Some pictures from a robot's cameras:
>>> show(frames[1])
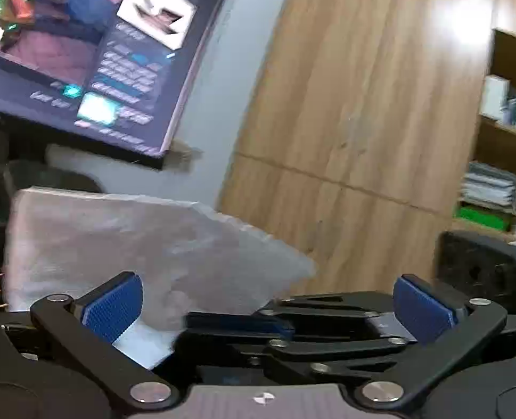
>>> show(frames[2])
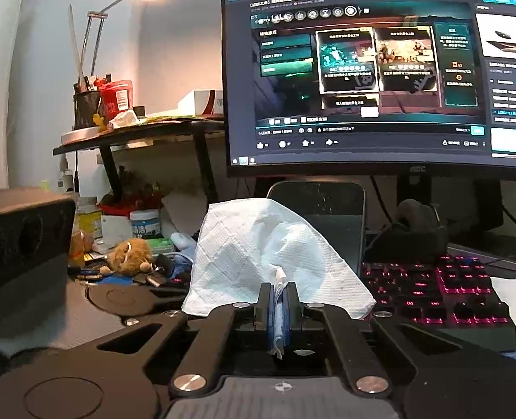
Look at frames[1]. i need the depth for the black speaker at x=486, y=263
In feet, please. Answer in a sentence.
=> The black speaker at x=486, y=263 sits about 0.6 feet away.
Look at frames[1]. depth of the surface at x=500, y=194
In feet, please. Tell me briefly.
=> Close to 4.2 feet.
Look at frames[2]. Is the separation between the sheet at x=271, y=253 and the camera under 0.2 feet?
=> No.
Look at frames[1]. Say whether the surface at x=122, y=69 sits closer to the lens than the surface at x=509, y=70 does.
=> Yes.
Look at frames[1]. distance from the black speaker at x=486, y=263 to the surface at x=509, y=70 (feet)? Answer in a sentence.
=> It comes to 5.7 feet.
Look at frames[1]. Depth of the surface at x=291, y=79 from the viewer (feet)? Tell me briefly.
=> Around 4.7 feet.
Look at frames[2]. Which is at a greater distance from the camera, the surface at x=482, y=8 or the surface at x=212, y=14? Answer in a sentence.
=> The surface at x=212, y=14 is more distant.
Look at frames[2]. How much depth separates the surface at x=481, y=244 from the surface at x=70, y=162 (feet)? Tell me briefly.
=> About 0.7 feet.
